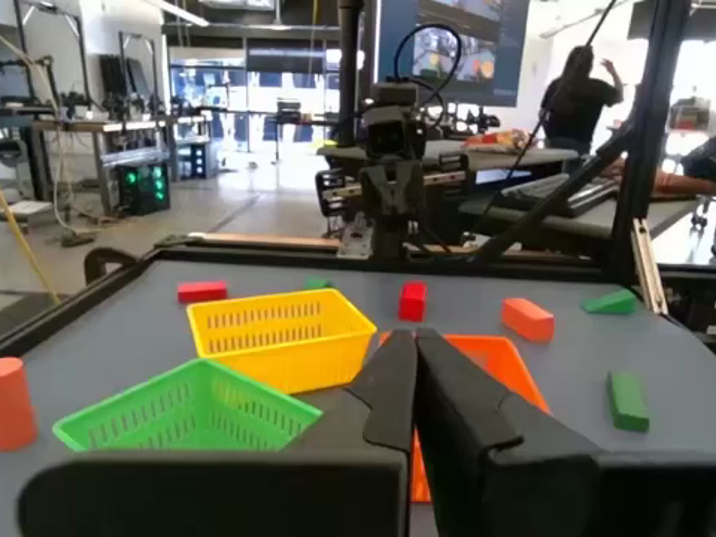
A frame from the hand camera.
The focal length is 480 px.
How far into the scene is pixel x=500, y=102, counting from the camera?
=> 1.49 m.
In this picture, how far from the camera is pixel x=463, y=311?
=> 0.63 m.
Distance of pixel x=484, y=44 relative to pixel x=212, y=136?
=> 4.40 m.
